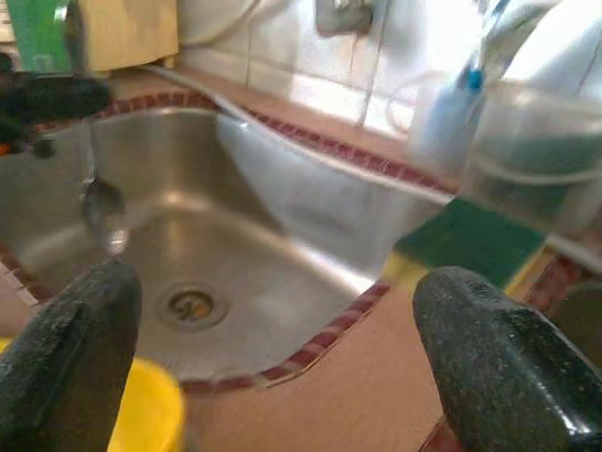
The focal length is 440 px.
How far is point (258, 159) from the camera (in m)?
0.544
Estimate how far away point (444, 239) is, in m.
0.292
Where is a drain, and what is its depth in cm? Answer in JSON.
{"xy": [189, 305], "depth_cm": 50.5}
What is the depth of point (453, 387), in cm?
8.2
